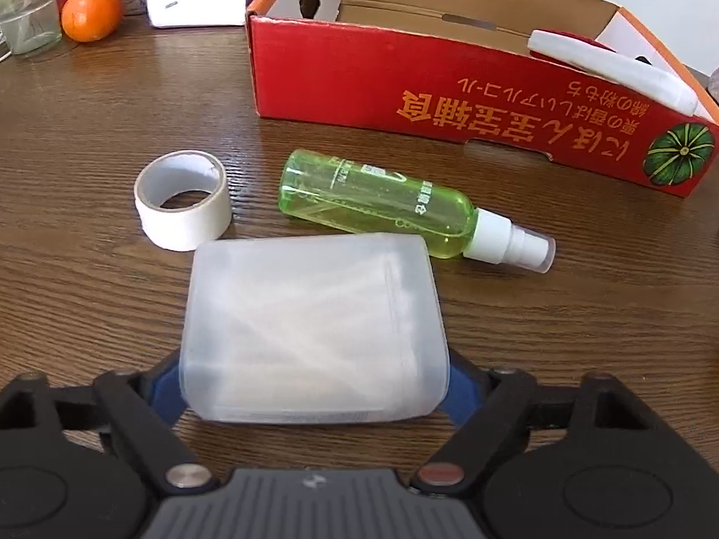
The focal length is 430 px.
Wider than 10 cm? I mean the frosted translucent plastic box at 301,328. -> no
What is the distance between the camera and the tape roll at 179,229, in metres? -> The camera is 0.187 m from the tape roll at 179,229.
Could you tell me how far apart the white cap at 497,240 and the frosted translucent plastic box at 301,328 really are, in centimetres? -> Around 9.8 cm, point to point.
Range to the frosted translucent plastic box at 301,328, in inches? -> It's roughly 5.1 in from the lens.
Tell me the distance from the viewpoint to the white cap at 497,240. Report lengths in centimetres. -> It's roughly 17.6 cm from the lens.
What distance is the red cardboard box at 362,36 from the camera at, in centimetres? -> Looks like 20.3 cm.
